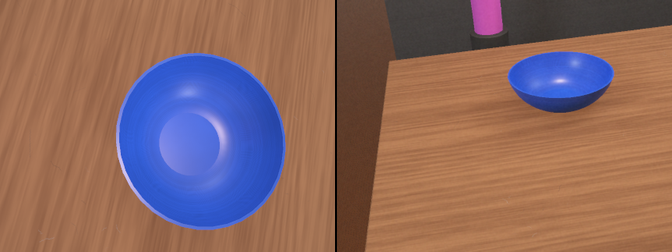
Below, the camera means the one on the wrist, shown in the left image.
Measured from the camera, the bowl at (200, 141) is 37.0 cm away.
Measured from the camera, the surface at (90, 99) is 35.3 cm away.
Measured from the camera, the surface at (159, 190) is 33.2 cm away.
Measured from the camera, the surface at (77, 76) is 35.4 cm away.
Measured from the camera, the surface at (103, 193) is 33.8 cm away.
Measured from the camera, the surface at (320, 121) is 41.9 cm away.
